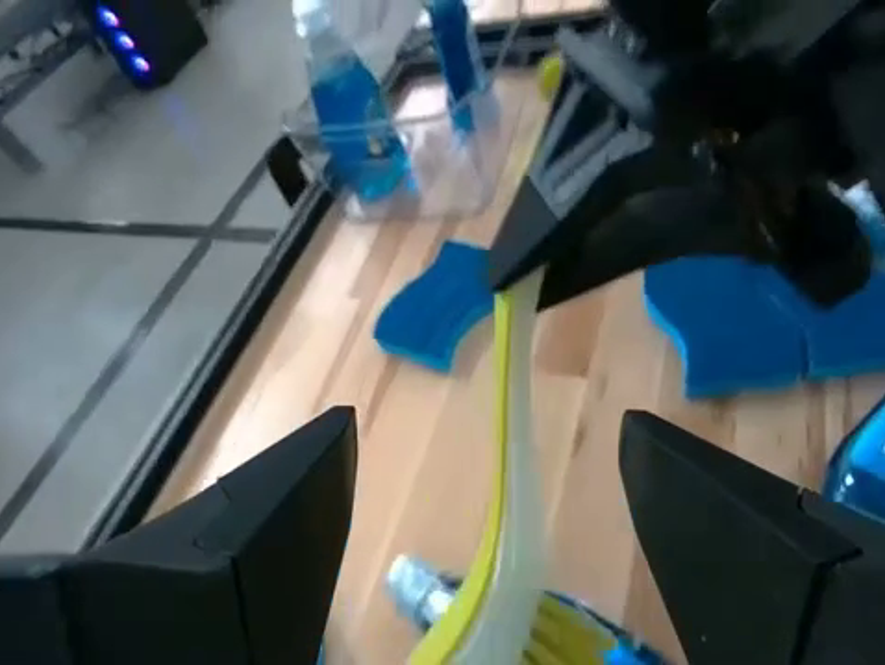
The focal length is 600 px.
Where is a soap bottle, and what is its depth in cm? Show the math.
Pixel: (360, 138)
Edge pixels: (314, 106), (379, 85)
Span in pixels = √((379 − 314)² + (106 − 85)²) = 68 px
True span ≈ 6.1 cm
Distance from the camera = focal length × true span ÷ span in pixels = 600 × 6.1 ÷ 68 = 53.8 cm
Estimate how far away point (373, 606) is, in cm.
33.7
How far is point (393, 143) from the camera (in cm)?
52.3
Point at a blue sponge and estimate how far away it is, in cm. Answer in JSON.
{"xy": [443, 302], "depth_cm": 44.6}
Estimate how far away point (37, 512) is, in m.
1.64
